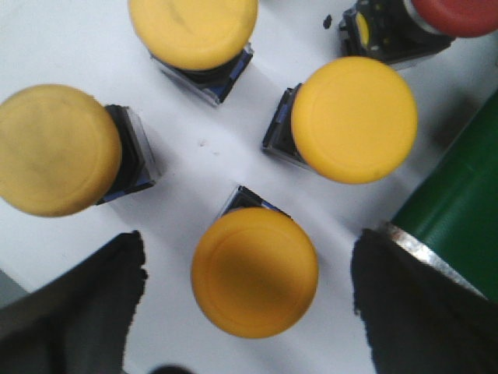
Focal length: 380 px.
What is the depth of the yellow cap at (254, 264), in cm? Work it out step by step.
Real size ≈ 3.7 cm
Edges: (254, 208), (254, 337)
Size in pixels = 337 − 208 = 129 px
Distance from the camera = focal length × real size / size in pixels = 380 × 3.7 / 129 = 10.9 cm
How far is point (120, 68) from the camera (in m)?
0.183
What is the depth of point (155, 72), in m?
0.184
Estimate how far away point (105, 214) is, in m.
0.182
